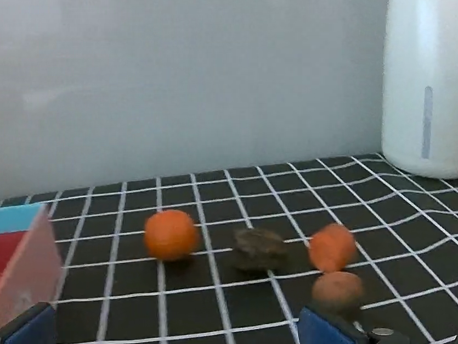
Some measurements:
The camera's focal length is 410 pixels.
If the orange seen at (171, 232) and the brownish-orange fruit seen at (330, 250) were accidentally swapped, on which side of the brownish-orange fruit seen at (330, 250) would the orange seen at (171, 232) then be, right or left? -> right
Would sliding the brownish-orange fruit seen at (330, 250) a little rightward in the image bring it nearer to the orange seen at (171, 232)? -> no
